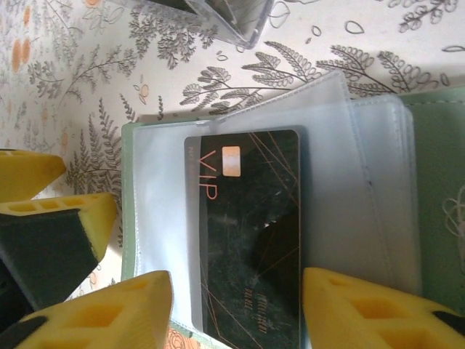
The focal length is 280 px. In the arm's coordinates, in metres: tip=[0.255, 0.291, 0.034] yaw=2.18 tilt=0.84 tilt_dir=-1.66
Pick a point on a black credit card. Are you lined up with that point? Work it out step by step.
Black credit card: at (251, 241)
Where the gripper would land if lowered straight down: (255, 275)
Error right in the picture ≈ -0.001 m
Error up in the picture ≈ 0.013 m
Picture right, in the arm's axes = (cos(yaw), sin(yaw)) = (cos(2.18), sin(2.18)) = (-0.572, 0.820)
Picture up, in the arm's axes = (-sin(yaw), cos(yaw)) = (-0.820, -0.572)
Move = error right × picture right + error up × picture up = -0.001 × (-0.572, 0.820) + 0.013 × (-0.820, -0.572) = (-0.010, -0.008) m
Goal = tip + move = (0.255, 0.291) + (-0.010, -0.008) = (0.245, 0.283) m
Distance to move = √((-0.010)² + (-0.008)²) = 0.013 m
Lined up (within 0.02 m)? 0.013 < 0.02, so yes
